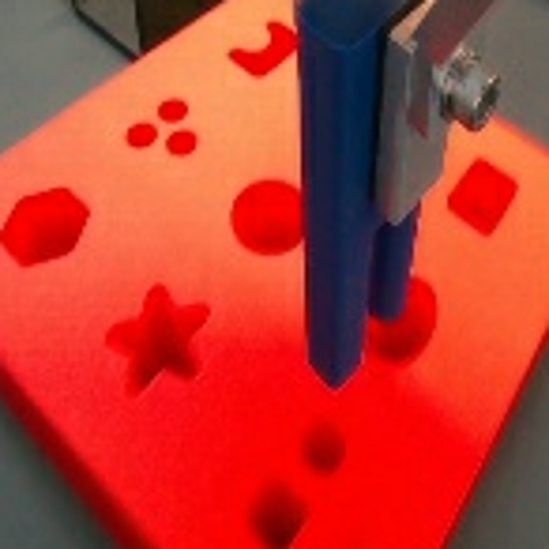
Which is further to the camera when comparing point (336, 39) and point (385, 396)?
point (385, 396)

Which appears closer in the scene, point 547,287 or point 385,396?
point 385,396

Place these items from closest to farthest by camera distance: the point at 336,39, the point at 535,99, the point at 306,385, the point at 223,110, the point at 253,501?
1. the point at 336,39
2. the point at 253,501
3. the point at 306,385
4. the point at 223,110
5. the point at 535,99

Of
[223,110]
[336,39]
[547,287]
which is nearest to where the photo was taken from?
[336,39]

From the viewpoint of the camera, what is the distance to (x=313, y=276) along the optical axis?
153 millimetres

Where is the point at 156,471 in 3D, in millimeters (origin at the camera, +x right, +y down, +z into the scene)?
(-39, 50, 202)

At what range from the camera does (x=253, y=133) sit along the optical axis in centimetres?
29.3

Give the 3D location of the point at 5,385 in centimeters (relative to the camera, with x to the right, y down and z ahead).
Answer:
(-10.7, 3.3, 24.6)

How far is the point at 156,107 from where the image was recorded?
30.2 cm

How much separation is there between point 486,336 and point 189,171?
0.144m

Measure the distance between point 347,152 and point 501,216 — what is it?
19.4 cm

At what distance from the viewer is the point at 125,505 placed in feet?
0.646

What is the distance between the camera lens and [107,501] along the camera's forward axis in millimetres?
211

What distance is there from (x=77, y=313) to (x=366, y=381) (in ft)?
0.371

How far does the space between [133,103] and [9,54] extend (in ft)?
0.516

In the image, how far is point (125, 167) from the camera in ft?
0.915

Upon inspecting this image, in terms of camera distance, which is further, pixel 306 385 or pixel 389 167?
pixel 306 385

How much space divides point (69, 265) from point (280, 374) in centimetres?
9.4

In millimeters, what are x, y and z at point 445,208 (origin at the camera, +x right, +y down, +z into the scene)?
(80, -23, 268)

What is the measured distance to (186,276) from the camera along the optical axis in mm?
245

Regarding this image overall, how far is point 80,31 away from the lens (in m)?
0.426

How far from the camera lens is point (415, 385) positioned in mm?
219

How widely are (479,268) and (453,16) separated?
16.0 cm
